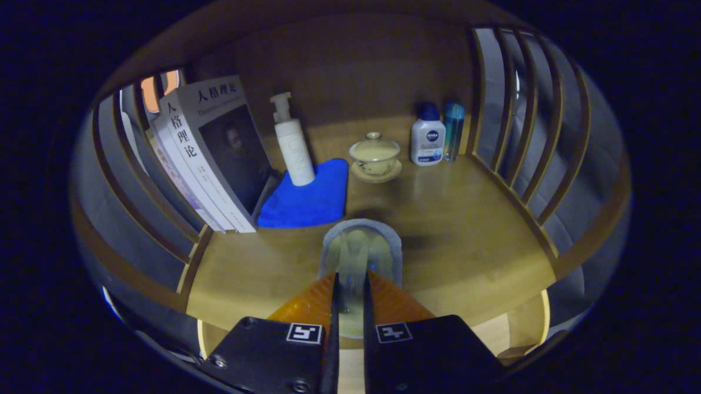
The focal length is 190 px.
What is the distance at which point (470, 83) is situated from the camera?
0.779 feet

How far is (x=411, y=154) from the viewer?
13.75 inches

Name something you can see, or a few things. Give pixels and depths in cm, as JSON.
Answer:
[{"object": "slim blue bottle", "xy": [454, 129], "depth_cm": 30.1}, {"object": "white pump bottle", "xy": [294, 143], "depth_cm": 28.8}, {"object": "saucer", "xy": [376, 178], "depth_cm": 30.8}, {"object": "wooden countertop", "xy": [472, 237], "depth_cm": 20.5}, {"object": "blue cloth", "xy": [310, 195], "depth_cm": 29.0}]

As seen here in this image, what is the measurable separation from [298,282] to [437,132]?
337 millimetres

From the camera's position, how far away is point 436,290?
0.162 m

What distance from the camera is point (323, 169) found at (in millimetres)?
351

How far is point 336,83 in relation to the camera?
0.848ft

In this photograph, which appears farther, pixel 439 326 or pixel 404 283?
pixel 404 283

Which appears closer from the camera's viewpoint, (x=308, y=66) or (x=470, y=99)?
(x=308, y=66)

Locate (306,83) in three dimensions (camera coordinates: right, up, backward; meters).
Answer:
(-0.074, 0.216, -0.255)

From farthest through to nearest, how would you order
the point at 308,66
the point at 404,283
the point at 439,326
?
the point at 308,66
the point at 404,283
the point at 439,326

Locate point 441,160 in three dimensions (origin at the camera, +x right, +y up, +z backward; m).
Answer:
(0.189, 0.088, -0.357)

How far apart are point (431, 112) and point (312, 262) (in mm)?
317

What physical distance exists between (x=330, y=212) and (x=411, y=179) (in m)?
0.157

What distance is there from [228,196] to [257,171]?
0.106 metres

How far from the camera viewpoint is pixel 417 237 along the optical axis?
22.4cm

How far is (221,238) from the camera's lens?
261 mm

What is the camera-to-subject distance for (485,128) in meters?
0.267
